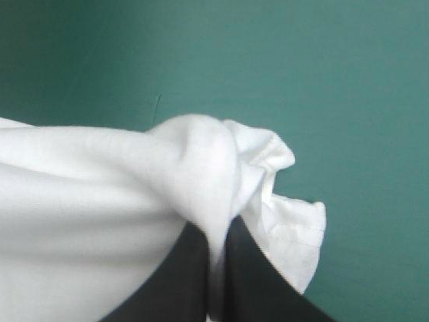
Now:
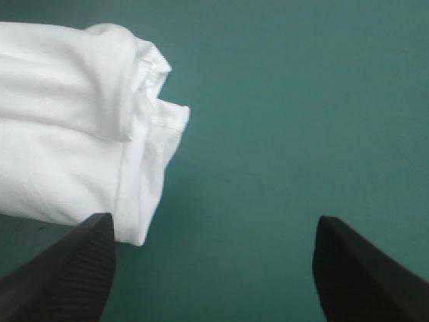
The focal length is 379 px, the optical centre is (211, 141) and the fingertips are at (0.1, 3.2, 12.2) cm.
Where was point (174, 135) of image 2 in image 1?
[310, 254]
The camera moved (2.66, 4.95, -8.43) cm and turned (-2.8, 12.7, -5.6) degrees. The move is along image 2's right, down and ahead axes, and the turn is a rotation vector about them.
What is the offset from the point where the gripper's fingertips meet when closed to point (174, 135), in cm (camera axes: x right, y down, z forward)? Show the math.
Match in image 1: (310, 254)
Lens distortion: small
With the camera's turn undone = (310, 254) rotated by (2.8, -12.7, 5.6) degrees = (213, 236)
Disparity in y = 236 - 135 = 101 px
Pixels from centre = 236 - 141 = 95 px
Depth = (focal length · move down - pixels from centre · move ahead) / disparity = (379 · 4.95 - 95 · (-8.43)) / 101 = (1876.05 - (-800.85)) / 101 = 2676.9 / 101 = 26.5 cm
Right of the camera = (x - centre x) · depth / focal length = (174 - 211) · 26.5 / 379 = -2.6 cm
Down from the camera = (y - centre y) · depth / focal length = (135 - 141) · 26.5 / 379 = -0.4 cm
Offset = (right, down, depth) - fingertips = (-2.6, -0.4, 26.5) - (0.1, 3.2, 12.2) = (-2.7, -3.6, 14.3) cm
Is that point where the fingertips would close? no
